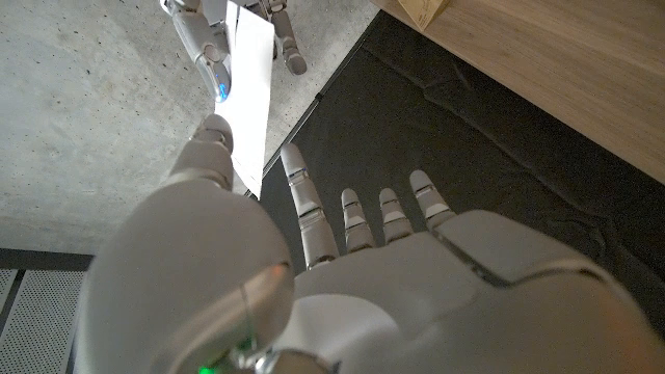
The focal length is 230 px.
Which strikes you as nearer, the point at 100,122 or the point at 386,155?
the point at 386,155

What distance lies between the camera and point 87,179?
0.843 meters

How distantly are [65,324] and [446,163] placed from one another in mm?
1440

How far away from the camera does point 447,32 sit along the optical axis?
51.0 cm

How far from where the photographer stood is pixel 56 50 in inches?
23.39

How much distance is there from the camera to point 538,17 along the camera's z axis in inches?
11.67

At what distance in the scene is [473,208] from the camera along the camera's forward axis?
451 mm

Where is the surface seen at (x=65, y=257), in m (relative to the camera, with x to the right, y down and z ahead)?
(-1.160, 0.262, 1.027)

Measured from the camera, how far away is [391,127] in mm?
629

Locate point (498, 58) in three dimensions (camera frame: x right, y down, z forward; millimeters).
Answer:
(311, -225, 422)

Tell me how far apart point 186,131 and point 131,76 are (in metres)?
0.213

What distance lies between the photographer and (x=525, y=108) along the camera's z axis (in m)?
0.450

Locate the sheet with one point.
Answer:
(250, 94)

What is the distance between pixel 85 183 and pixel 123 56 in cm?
49.0

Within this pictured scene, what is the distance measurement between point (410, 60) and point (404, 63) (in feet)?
0.058

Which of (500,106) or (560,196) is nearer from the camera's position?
(560,196)

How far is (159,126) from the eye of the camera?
81.4cm

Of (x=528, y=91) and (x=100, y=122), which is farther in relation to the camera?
(x=100, y=122)
